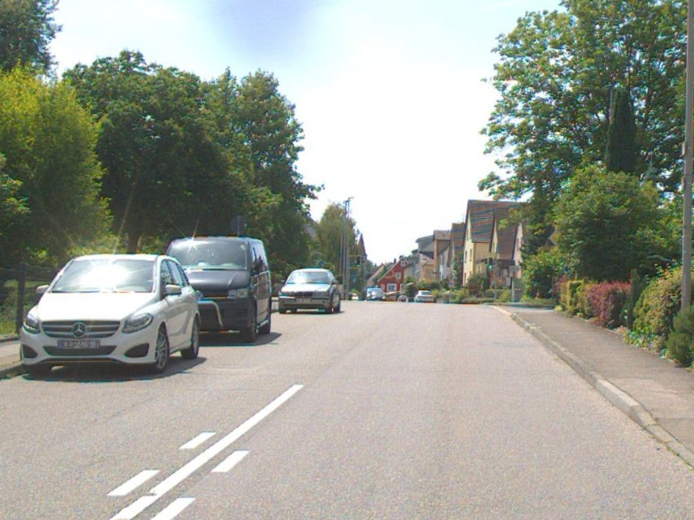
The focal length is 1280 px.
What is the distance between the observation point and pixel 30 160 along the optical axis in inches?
1460

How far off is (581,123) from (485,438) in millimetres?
50825

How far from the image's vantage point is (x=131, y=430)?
37.8 ft

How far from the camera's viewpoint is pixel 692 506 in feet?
25.6

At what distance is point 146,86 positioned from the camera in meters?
54.2

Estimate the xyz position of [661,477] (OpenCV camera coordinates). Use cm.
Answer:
(226, 150, 904)

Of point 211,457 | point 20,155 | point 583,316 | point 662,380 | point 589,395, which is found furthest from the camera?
point 20,155

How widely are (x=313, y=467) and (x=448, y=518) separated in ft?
7.25

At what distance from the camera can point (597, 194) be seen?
38477 mm

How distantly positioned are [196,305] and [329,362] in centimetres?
235

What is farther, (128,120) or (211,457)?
(128,120)

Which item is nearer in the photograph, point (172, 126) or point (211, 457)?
point (211, 457)

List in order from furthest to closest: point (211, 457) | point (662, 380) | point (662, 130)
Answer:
point (662, 130) → point (662, 380) → point (211, 457)

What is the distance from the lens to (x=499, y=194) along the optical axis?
6474 centimetres

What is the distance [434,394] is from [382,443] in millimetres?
4154

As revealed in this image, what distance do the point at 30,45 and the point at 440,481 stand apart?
4340 cm

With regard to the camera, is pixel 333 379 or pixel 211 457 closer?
pixel 211 457

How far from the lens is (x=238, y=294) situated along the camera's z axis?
2429cm

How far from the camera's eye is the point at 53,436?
1120 centimetres

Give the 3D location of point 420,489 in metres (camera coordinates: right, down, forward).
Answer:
(0.48, 1.44, 8.40)

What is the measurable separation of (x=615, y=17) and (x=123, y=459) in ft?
174

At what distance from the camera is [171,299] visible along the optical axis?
1844cm

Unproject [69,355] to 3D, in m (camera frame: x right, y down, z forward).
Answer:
(-3.53, 1.17, 16.97)
